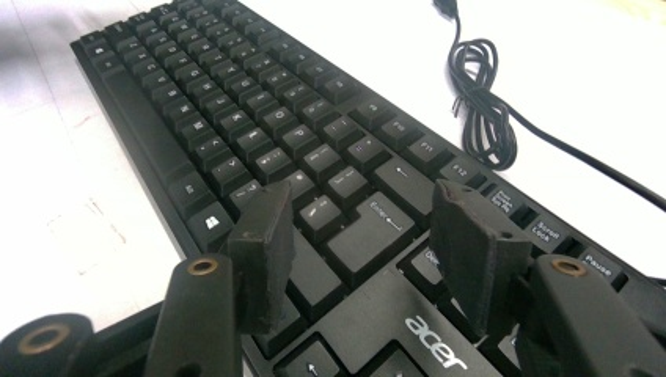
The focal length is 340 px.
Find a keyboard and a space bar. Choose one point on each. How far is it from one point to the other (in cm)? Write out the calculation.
Keyboard: pixel (239, 113), depth ≈ 18.5 cm
Space bar: pixel (167, 157), depth ≈ 17.2 cm
Gap in the image plane ≈ 4.2 cm
Depth gap = 18.5 - 17.2 = 1.3 cm
Straight-line distance = sqrt(gap in the image plane^2 + depth gap^2) = sqrt(4.2^2 + 1.3^2) = 4.4 cm
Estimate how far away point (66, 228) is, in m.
0.171
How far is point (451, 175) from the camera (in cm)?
15.0
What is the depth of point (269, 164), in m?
0.161
